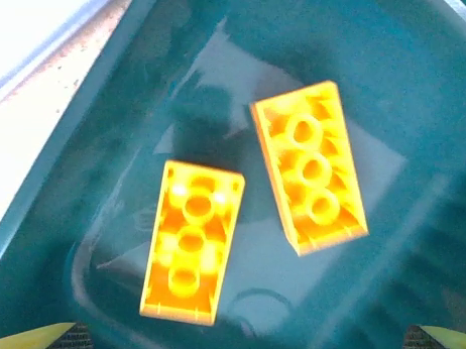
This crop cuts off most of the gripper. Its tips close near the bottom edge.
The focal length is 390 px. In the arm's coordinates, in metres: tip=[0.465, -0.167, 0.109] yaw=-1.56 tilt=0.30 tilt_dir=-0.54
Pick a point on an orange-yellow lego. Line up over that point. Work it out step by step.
Orange-yellow lego: pixel (300, 123)
Where the gripper would land: (219, 245)
Error right in the image ≈ 0.034 m
Error up in the image ≈ 0.051 m
Image right, in the arm's axes = (cos(yaw), sin(yaw)) = (cos(-1.56), sin(-1.56)) = (0.011, -1.000)
Image up, in the arm's axes = (-sin(yaw), cos(yaw)) = (1.000, 0.011)
Move = error right × image right + error up × image up = 0.034 × (0.011, -1.000) + 0.051 × (1.000, 0.011) = (0.051, -0.033) m
Goal = tip + move = (0.465, -0.167) + (0.051, -0.033) = (0.516, -0.200) m
Distance to move = √(0.051² + (-0.033)²) = 0.061 m
Lined up to begin with (within 0.02 m)? 0.061 ≥ 0.02, so no
